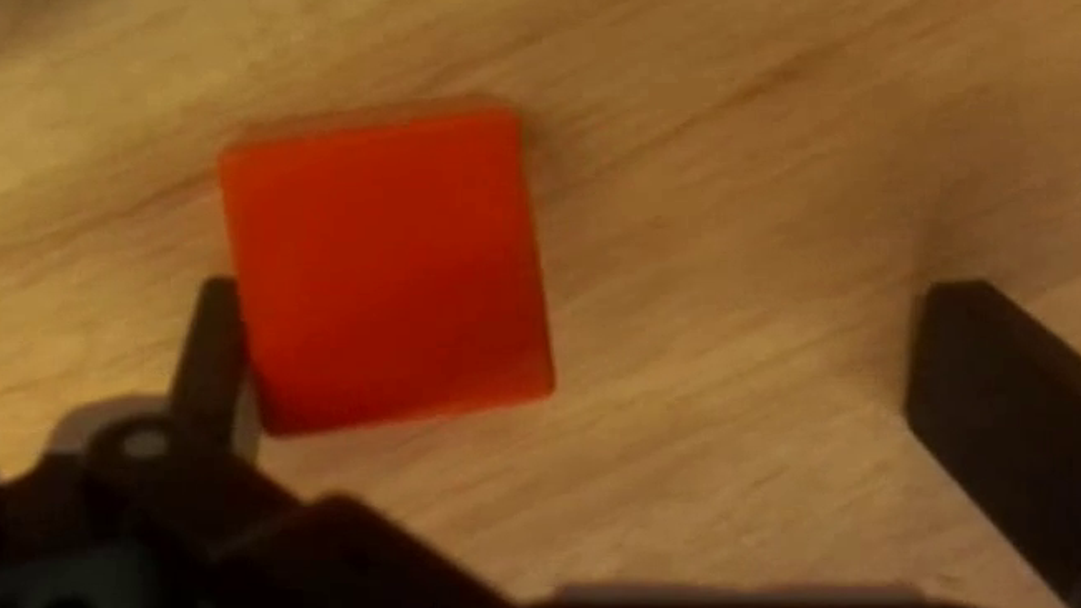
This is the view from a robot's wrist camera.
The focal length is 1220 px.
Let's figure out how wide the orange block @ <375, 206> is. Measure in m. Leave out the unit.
0.032
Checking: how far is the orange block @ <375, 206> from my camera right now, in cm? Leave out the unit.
12.9
